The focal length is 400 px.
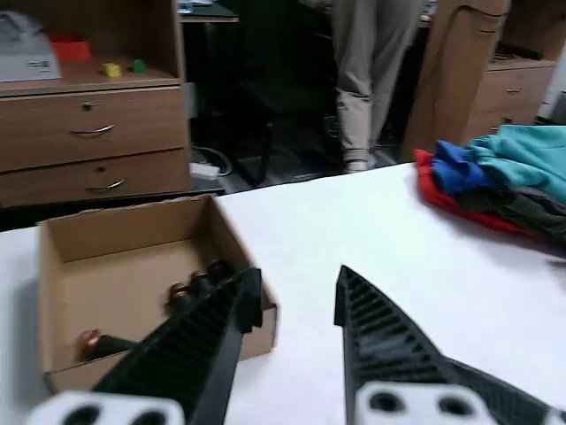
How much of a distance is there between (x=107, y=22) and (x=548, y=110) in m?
2.768

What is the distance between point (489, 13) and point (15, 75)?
75.98 inches

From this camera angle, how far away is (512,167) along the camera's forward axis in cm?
45.3

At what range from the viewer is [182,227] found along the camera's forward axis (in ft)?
1.332

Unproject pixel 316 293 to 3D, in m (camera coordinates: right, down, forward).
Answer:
(0.031, 0.077, 0.379)

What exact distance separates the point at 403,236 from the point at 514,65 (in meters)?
2.057

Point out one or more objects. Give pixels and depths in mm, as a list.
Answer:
- box [133, 226]: 382 mm

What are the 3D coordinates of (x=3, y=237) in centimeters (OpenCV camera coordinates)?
(-27.8, 2.5, 39.6)

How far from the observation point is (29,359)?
0.963ft

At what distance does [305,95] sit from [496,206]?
1.662m

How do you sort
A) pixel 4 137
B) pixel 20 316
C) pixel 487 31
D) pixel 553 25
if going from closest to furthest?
pixel 20 316, pixel 4 137, pixel 487 31, pixel 553 25

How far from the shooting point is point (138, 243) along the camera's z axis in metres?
0.395

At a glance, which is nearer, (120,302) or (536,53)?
(120,302)

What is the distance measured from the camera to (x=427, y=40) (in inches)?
87.21

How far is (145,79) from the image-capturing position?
45.24 inches

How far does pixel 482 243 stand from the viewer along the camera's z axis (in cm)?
47.0

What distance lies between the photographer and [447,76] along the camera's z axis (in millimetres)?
2158

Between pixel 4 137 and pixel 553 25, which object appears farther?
pixel 553 25
